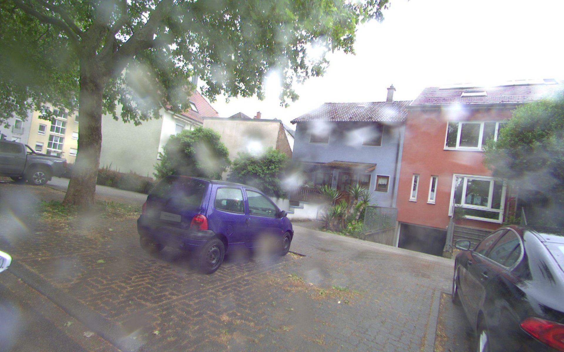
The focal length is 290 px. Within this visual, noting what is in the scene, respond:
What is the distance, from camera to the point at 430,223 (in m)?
15.0

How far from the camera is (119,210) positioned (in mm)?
8493

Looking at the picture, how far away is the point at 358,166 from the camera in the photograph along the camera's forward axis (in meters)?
16.0

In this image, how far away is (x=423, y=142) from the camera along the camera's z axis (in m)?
15.6

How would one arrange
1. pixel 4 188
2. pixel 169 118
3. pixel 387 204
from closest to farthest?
pixel 4 188 < pixel 387 204 < pixel 169 118

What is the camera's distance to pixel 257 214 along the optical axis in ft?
19.8

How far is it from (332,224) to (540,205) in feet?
25.9

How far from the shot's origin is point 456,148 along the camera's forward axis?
48.7 feet

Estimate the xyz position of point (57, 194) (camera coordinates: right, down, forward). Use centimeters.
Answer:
(-899, 43, 1156)

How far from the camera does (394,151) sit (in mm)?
16346

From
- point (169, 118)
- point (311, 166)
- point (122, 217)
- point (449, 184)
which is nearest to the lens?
point (122, 217)

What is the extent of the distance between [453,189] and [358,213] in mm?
5852

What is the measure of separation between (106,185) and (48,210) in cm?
1259

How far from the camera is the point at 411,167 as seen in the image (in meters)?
15.8

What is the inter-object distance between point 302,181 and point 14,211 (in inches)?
610

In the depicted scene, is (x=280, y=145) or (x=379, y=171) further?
(x=280, y=145)

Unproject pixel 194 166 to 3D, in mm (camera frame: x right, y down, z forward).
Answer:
(-5529, -1048, 17931)

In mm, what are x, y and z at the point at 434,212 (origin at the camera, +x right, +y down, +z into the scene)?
(7833, 1443, 15030)

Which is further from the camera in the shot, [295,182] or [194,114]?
[194,114]

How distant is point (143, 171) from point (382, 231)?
22253mm

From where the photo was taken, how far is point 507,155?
9338mm

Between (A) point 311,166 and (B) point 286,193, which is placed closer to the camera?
(B) point 286,193

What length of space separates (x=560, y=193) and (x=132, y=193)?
59.8 feet
